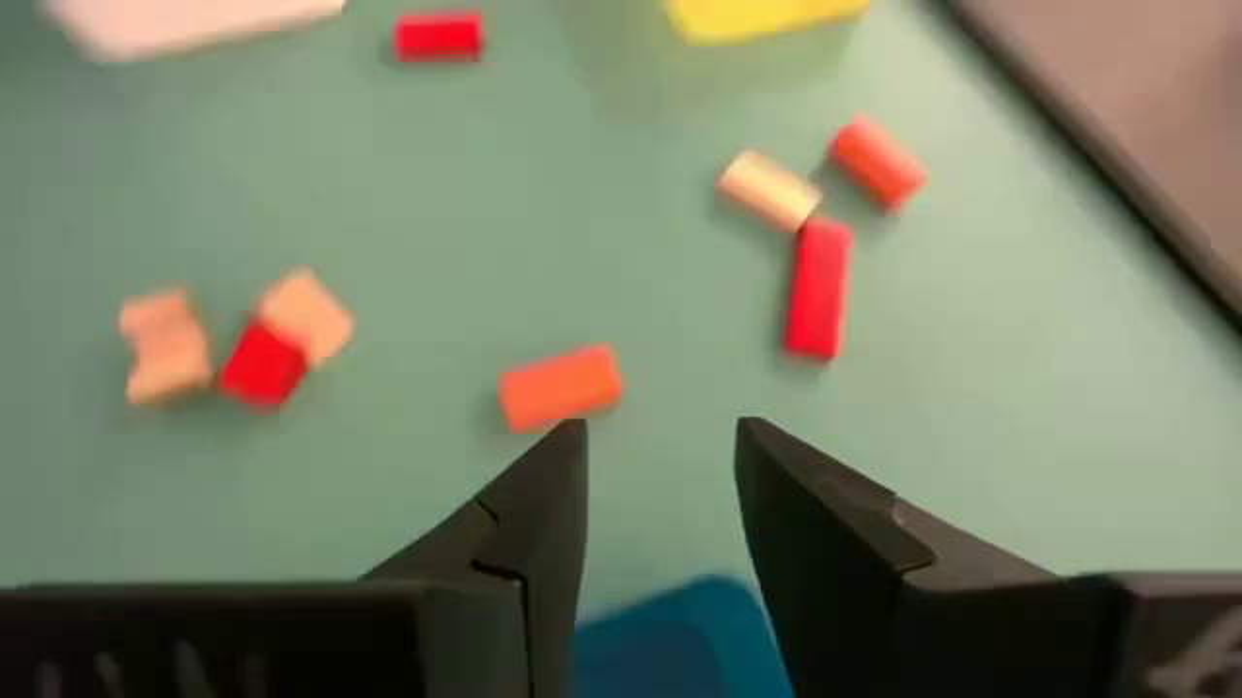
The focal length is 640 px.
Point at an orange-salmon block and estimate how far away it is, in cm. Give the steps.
Pixel: (563, 386)
Edges: (501, 406), (618, 369)
Apparent size = √((618 - 501)² + (406 - 369)²) = 123 px
Actual size ≈ 6.6 cm
Depth = focal length · actual size / apparent size = 640 · 6.6 / 123 = 34.3 cm
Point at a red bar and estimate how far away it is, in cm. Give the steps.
Pixel: (825, 239)
Edges: (793, 285), (847, 291)
Apparent size = √((847 - 793)² + (291 - 285)²) = 54 px
Actual size ≈ 3.3 cm
Depth = focal length · actual size / apparent size = 640 · 3.3 / 54 = 39.1 cm
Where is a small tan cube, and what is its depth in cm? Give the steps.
Pixel: (303, 311)
Edges: (275, 285), (340, 349)
Apparent size = √((340 - 275)² + (349 - 285)²) = 91 px
Actual size ≈ 4.7 cm
Depth = focal length · actual size / apparent size = 640 · 4.7 / 91 = 33.1 cm
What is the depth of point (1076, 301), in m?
0.410
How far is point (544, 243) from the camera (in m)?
0.395
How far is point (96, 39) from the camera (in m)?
0.412
